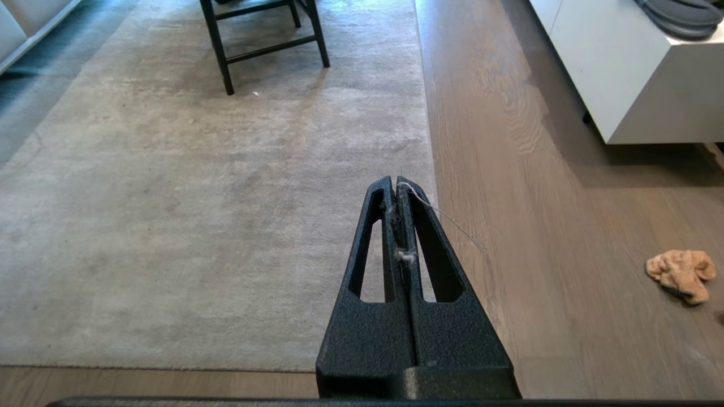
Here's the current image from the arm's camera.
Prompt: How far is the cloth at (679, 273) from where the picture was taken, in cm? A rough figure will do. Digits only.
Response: 84

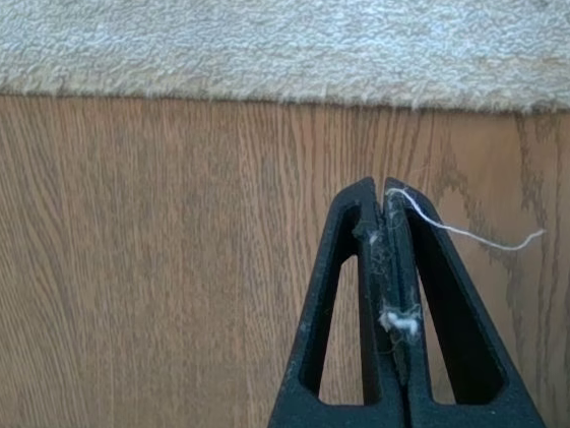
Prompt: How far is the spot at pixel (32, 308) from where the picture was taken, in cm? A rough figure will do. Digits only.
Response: 51

